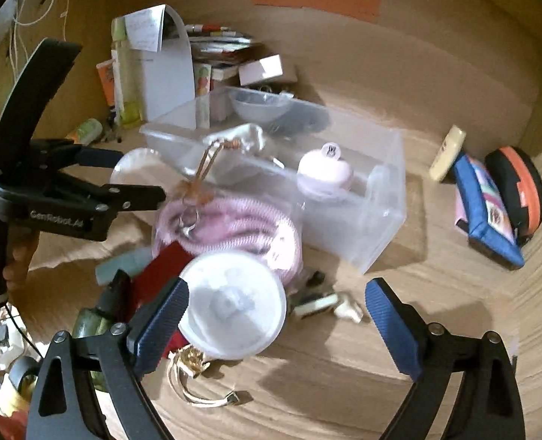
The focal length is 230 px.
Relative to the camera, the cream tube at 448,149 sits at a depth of 27.0 cm.
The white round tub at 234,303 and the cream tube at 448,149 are 36.6 cm apart.
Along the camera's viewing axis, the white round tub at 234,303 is 12.3 cm out.
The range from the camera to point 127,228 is 20.9 cm.
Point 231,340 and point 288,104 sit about 27.7 cm from each other.
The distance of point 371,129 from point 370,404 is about 28.8 cm.
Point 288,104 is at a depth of 27.8 cm.
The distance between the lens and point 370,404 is 11.9 cm.
